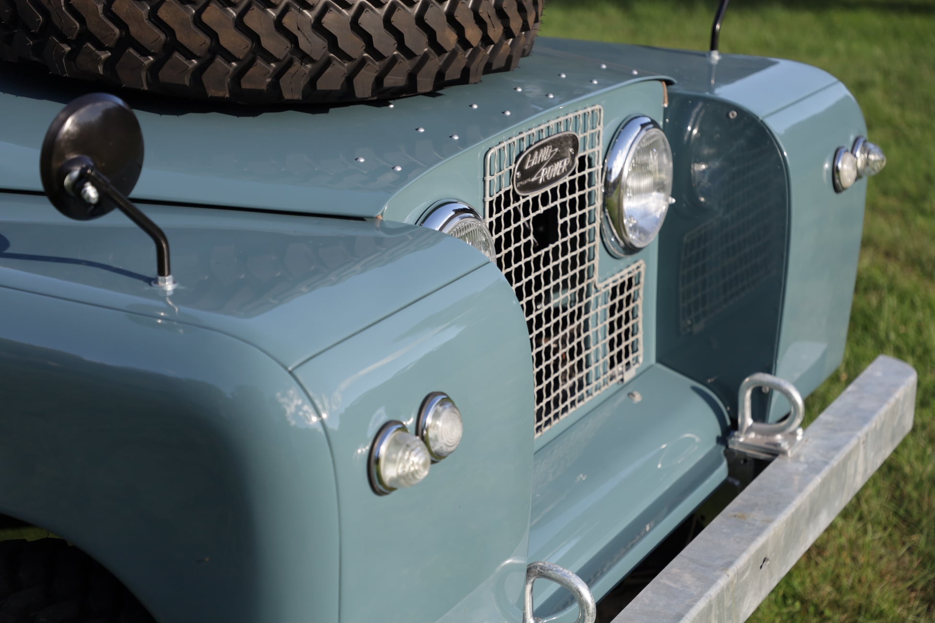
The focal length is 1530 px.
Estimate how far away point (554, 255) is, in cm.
213.9
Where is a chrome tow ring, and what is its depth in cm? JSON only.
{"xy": [762, 431], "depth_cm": 225.1}
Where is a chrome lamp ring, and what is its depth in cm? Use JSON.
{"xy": [617, 182], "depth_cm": 212.3}
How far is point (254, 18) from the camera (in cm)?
180.4
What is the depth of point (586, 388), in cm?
220.1
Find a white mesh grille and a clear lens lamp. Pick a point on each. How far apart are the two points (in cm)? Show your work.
White mesh grille: pixel (566, 272), depth ≈ 216.5 cm
Clear lens lamp: pixel (636, 186), depth ≈ 216.6 cm
Offset in the image plane ≈ 15.8 cm
Depth offset = 216.6 - 216.5 = 0.1 cm
Total distance = √(offset in the image plane² + depth offset²) = √(15.8² + 0.1²) = 15.8 cm
